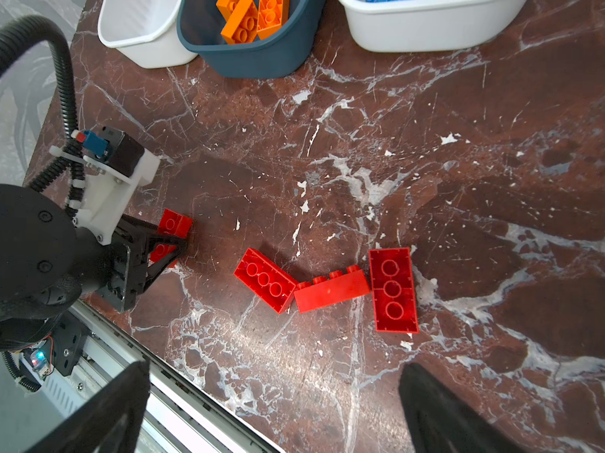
Seen from my wrist camera, is the orange brick at x=238, y=32 above or below my line, and how far in meters? Use a full sentence. Answer: The gripper's vertical error to the orange brick at x=238, y=32, expressed in its own frame, is 0.147m up.
What's the vertical misalignment between the gripper heading and the white tub at x=402, y=25, seen in the wrist cam in meters? Use a full sentence. Answer: Relative to where the jaws point in the wrist view, the white tub at x=402, y=25 is 0.134m up.
What distance is the red lego at x=392, y=277 from the robot's fingertips in meters? Use a full sentence. Answer: The gap between the jaw tips and the red lego at x=392, y=277 is about 0.161m.
Along the approach direction, how far must the gripper still advance to reach the white tub at x=402, y=25 in meters? Use a full sentence. Answer: Ignoring sideways offset, the white tub at x=402, y=25 is ahead of the fingertips along the gripper's axis by 0.208m.
0.1m forward along the gripper axis — would that still leave it short of the orange brick at x=238, y=32? Answer: Yes
How far should you strafe to line up with the white tub at x=402, y=25 in meters? Use a full sentence. Answer: The left/right gap between the gripper fingers and the white tub at x=402, y=25 measures 0.117m right.
Where does the orange brick at x=238, y=32 sit laterally compared with the fingertips in meters? Use a full sentence. Answer: In the left-right direction, the orange brick at x=238, y=32 is displaced from the claw by 0.034m left.
